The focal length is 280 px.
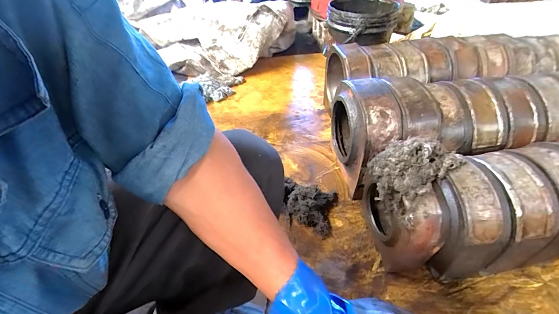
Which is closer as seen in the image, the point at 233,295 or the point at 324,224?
the point at 233,295

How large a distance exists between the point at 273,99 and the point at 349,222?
0.75m

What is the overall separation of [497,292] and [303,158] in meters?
0.64

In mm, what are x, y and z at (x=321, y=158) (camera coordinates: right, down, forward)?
(154, 6, 1033)

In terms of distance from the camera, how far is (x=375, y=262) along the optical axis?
0.73 metres

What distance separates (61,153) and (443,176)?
25.76 inches

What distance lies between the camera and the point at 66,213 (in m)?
0.22

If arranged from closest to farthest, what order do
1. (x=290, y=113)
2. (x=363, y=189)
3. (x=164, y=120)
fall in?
(x=164, y=120)
(x=363, y=189)
(x=290, y=113)

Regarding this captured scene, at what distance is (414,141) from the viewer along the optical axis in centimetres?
59.8

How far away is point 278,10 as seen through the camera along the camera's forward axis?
1362mm

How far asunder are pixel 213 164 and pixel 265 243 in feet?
0.34

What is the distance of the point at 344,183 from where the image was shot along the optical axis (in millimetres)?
939

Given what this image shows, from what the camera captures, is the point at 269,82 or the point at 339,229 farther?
the point at 269,82

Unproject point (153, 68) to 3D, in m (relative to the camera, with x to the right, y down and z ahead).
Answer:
(-0.119, -0.084, 0.265)

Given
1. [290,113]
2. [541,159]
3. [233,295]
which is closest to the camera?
[233,295]

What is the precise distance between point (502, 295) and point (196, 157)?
0.79 m

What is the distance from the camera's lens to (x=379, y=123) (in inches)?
28.50

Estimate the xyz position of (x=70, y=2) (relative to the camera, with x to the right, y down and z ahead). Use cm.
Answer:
(-15.2, -11.2, 20.4)

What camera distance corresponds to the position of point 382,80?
2.695 feet

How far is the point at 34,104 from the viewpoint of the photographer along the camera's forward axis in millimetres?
171

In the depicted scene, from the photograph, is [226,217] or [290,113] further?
[290,113]

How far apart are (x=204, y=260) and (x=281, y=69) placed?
1.33 metres

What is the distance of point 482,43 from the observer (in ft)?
3.40
